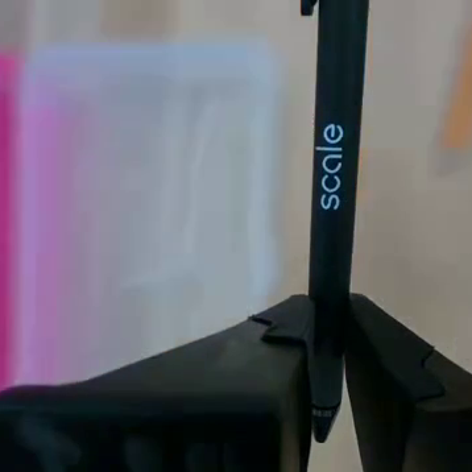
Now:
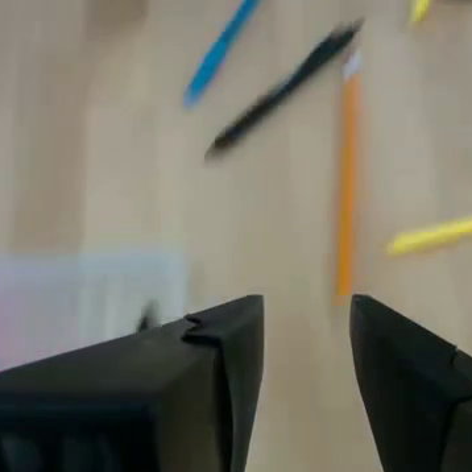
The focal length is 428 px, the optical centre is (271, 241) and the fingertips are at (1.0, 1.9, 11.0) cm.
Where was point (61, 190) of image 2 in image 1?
out of view
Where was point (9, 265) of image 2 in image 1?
[94, 53]
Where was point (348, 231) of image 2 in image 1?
out of view
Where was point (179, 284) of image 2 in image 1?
[267, 97]
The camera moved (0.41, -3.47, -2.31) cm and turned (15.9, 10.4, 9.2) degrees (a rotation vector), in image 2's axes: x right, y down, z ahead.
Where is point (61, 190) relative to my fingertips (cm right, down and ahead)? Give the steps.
In image 1: out of view, so can't triangulate
Estimated depth ≈ 28.2 cm
Right of the camera ≈ -14.0 cm
Down from the camera ≈ -3.4 cm
From the fingertips = (right, down, depth) - fingertips = (-14.0, -3.4, 28.2) - (1.0, 1.9, 11.0) = (-15.0, -5.3, 17.2) cm
If I closed now, would that point be between the fingertips? no
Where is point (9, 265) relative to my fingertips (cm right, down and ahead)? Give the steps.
In image 1: (94, 53)
Lens distortion: small
With the camera's turn undone = (94, 53) rotated by (-15.9, -10.4, -9.2) degrees = (-8, 207)
Disparity in y = 207 - 265 = -58 px
Pixels from centre = 207 - 241 = -34 px
Depth = (focal length * move down - pixels from centre * move ahead) / disparity = (428 * (-3.47) - (-34) * (-2.31)) / (-58) = (-1485.16 - 78.54) / (-58) = -1563.7 / (-58) = 27.0 cm
Right of the camera = (x - centre x) * depth / focal length = (9 - 271) * 27.0 / 428 = -16.5 cm
Down from the camera = (y - centre y) * depth / focal length = (265 - 241) * 27.0 / 428 = 1.5 cm
From the fingertips = (right, down, depth) - fingertips = (-16.5, 1.5, 27.0) - (1.0, 1.9, 11.0) = (-17.5, -0.4, 16.0) cm
If I closed now, would that point be between the fingertips? no
